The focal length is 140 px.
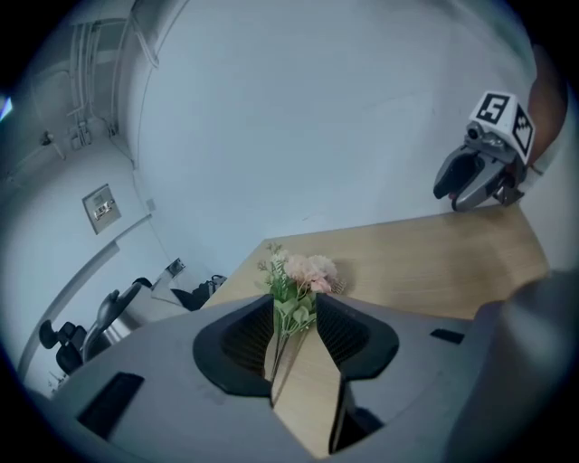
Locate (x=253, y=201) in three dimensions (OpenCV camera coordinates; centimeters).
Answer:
(-16.2, -11.3, 56.4)

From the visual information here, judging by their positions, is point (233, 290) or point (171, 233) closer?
point (233, 290)

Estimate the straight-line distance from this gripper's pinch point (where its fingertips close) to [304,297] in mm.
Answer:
103

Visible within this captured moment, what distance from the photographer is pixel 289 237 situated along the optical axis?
547 millimetres

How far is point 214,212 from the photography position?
0.756m

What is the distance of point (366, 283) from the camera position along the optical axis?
0.225 meters

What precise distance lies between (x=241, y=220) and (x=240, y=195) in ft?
0.461

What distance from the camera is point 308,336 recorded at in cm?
18.5

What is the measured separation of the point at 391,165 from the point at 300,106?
0.292 meters

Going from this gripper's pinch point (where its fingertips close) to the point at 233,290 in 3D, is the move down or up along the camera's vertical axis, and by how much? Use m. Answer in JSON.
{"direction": "down", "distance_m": 0.136}

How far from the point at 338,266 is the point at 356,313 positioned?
243 mm

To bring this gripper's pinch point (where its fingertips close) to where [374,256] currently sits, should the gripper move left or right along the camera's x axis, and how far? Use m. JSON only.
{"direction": "right", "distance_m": 0.173}

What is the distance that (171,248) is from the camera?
166.4 centimetres

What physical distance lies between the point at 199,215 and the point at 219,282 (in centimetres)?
80.3

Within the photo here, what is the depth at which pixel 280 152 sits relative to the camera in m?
0.401

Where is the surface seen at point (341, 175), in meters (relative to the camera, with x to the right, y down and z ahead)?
(0.138, -0.144, 0.355)

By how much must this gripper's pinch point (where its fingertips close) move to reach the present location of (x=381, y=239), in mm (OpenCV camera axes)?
(214, -24, 195)

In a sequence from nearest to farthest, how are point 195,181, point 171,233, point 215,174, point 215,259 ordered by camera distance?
point 215,174, point 195,181, point 215,259, point 171,233

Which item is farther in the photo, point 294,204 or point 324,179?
point 294,204

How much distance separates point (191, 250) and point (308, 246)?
1.624 metres

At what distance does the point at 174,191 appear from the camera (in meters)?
0.894

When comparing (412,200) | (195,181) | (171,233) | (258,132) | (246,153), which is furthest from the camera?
(171,233)

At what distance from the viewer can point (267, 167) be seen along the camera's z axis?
450mm

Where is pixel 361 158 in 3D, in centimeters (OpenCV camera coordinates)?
(18.1, -18.1, 31.4)

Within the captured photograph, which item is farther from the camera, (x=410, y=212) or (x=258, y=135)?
(x=258, y=135)

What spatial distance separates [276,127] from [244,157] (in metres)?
0.173

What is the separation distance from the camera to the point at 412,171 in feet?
0.891
